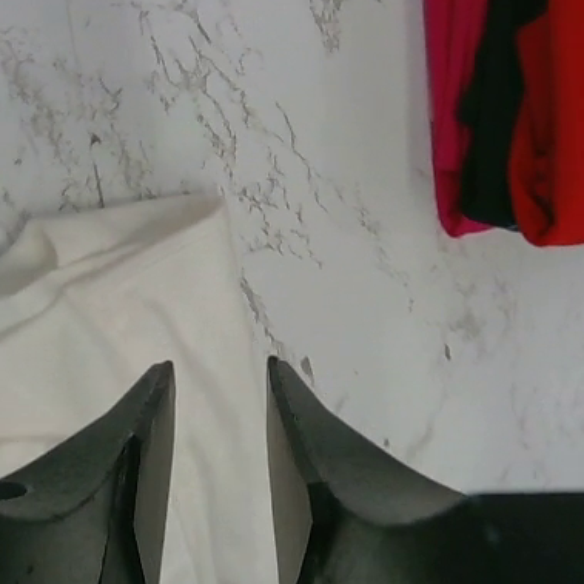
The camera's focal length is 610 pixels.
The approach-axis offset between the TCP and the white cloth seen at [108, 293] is 108 millimetres.
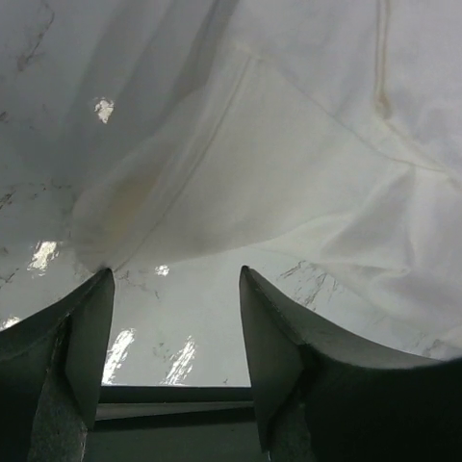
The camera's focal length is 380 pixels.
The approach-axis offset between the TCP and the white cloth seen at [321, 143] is 79 millimetres.
